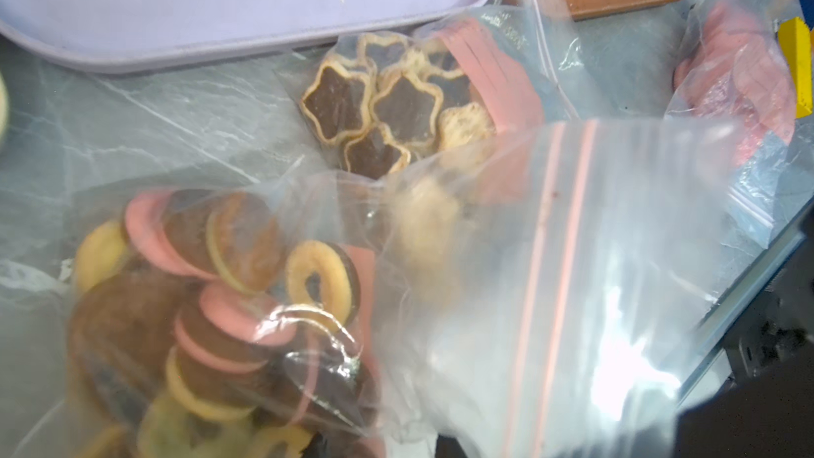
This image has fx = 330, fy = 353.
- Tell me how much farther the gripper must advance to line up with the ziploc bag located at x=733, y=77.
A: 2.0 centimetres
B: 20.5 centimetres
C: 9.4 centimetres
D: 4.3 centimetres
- B
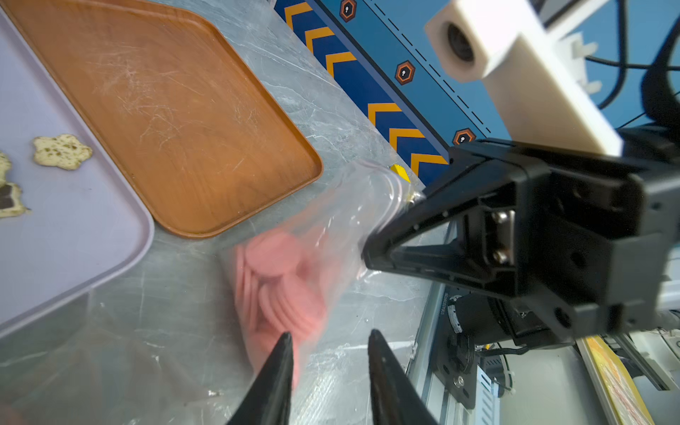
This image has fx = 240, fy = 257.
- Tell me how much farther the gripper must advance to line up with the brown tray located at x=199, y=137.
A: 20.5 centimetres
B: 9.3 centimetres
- A
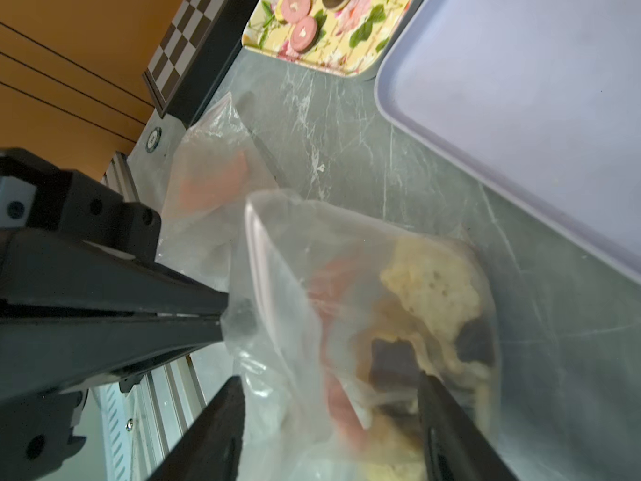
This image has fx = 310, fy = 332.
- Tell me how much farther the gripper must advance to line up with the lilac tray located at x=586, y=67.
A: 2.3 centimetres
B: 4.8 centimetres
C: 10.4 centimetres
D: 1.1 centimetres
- C
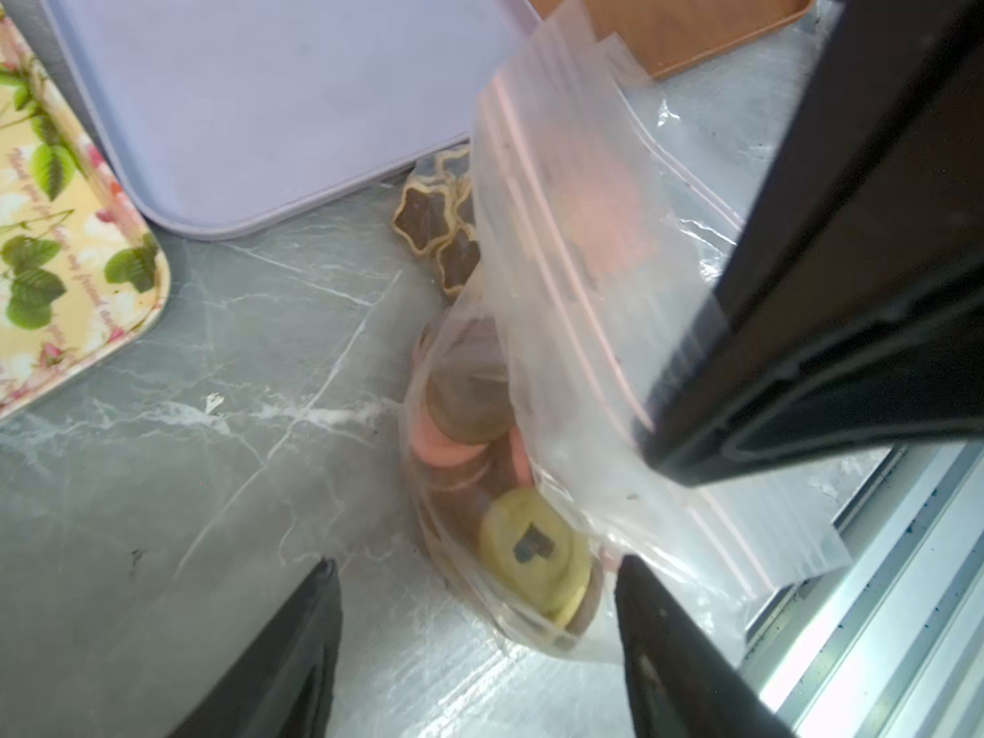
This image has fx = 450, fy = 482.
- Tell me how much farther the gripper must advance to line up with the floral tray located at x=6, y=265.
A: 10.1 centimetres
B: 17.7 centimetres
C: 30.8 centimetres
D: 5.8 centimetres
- A
